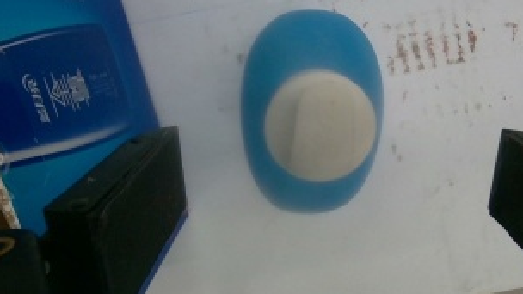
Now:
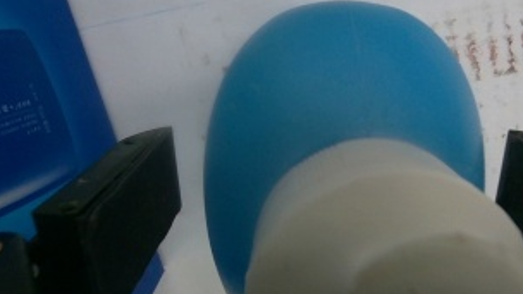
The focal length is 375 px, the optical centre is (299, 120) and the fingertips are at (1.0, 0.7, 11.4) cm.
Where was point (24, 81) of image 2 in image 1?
[102, 60]
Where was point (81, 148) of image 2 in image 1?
[133, 111]
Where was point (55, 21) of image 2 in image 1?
[116, 18]
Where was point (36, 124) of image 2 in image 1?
[110, 90]
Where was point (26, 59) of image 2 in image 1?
[102, 44]
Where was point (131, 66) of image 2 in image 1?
[168, 52]
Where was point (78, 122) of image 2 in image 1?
[132, 93]
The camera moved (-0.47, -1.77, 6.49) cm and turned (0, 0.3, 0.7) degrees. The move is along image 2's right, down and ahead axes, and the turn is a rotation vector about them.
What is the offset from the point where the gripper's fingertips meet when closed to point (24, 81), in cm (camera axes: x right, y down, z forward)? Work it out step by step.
In image 1: (102, 60)
Lens distortion: small
Without the rotation = (102, 60) rotated by (0, -0.3, -0.7) degrees = (99, 62)
Disparity in x = 99 - 24 = 75 px
Pixels from centre = 99 - 299 = -200 px
Depth = (focal length * move right - pixels from centre * move ahead) / disparity = (375 * (-0.47) - (-200) * 6.49) / 75 = (-176.25 - (-1298)) / 75 = 1121.75 / 75 = 15.0 cm
Right of the camera = (x - centre x) * depth / focal length = (24 - 299) * 15.0 / 375 = -11.0 cm
Down from the camera = (y - centre y) * depth / focal length = (81 - 120) * 15.0 / 375 = -1.6 cm
From the fingertips = (right, down, depth) - fingertips = (-11.0, -1.6, 15.0) - (1.0, 0.7, 11.4) = (-12.0, -2.3, 3.6) cm
Between the fingers? no
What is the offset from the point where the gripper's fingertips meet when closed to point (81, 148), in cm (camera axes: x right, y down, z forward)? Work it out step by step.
In image 1: (133, 111)
Lens distortion: small
Without the rotation = (133, 111) rotated by (0, -0.3, -0.7) degrees = (131, 113)
Disparity in x = 131 - 81 = 50 px
Pixels from centre = 131 - 299 = -168 px
Depth = (focal length * move right - pixels from centre * move ahead) / disparity = (375 * (-0.47) - (-168) * 6.49) / 50 = (-176.25 - (-1090.32)) / 50 = 914.07 / 50 = 18.3 cm
Right of the camera = (x - centre x) * depth / focal length = (81 - 299) * 18.3 / 375 = -10.6 cm
Down from the camera = (y - centre y) * depth / focal length = (148 - 120) * 18.3 / 375 = 1.4 cm
From the fingertips = (right, down, depth) - fingertips = (-10.6, 1.4, 18.3) - (1.0, 0.7, 11.4) = (-11.6, 0.7, 6.9) cm
Between the fingers? no
